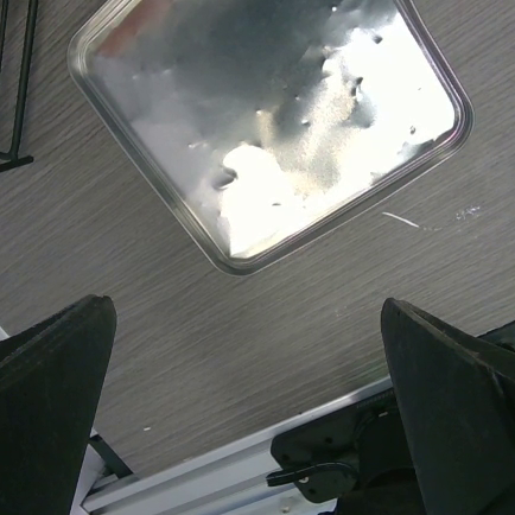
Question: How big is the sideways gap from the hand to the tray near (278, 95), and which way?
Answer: 1.7 centimetres right.

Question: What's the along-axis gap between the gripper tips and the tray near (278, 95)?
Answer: About 16.7 centimetres.

